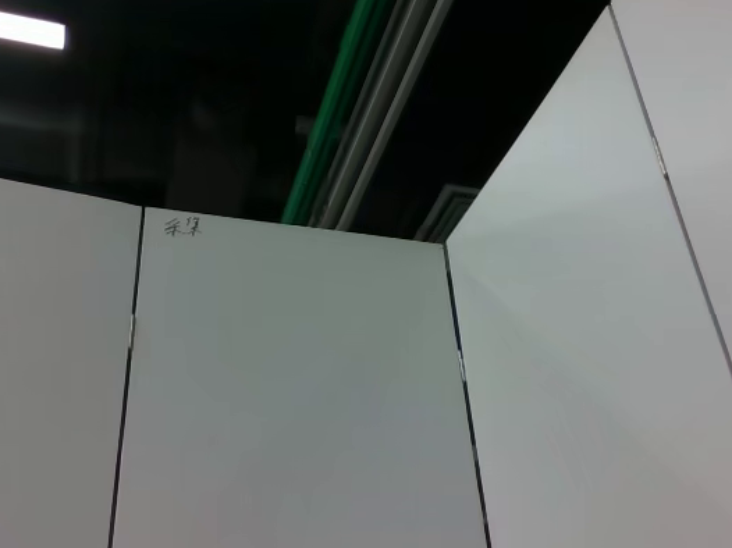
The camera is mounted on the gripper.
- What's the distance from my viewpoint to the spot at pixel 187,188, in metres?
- Approximately 2.205 m.
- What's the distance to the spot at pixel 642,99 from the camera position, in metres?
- About 0.674 m.
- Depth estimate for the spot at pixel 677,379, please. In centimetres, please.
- Depth: 60.9 cm.
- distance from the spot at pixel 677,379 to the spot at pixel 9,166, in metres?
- About 2.127 m apart.
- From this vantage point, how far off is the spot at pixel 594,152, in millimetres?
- Maybe 738 mm.
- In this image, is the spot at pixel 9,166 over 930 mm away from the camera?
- Yep.
